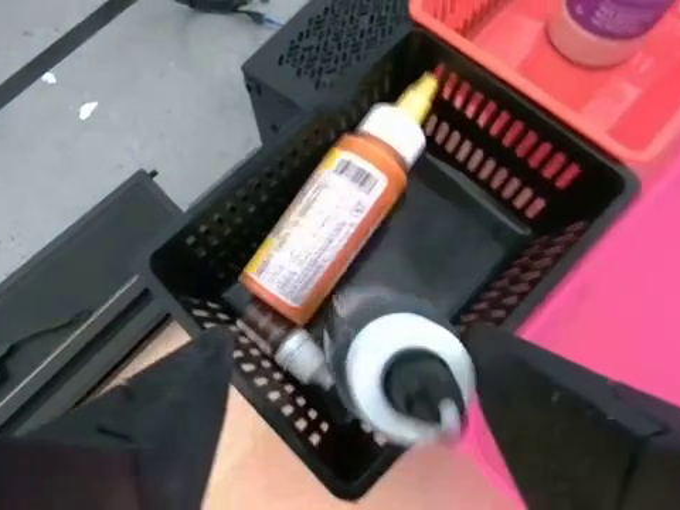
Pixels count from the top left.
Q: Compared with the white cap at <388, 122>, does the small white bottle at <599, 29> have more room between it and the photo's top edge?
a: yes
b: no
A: b
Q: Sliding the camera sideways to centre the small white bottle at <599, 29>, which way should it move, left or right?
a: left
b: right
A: b
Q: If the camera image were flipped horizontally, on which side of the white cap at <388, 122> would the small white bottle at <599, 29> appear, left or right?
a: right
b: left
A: b
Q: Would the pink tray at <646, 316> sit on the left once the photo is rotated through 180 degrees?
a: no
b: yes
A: b
